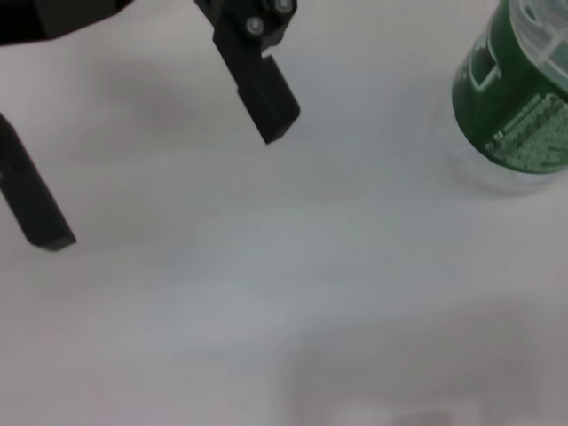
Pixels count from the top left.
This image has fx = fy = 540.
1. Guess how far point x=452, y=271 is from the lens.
218 mm
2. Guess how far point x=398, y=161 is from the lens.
230 mm
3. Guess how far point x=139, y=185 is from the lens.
223 mm
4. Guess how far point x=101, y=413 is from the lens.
199 mm
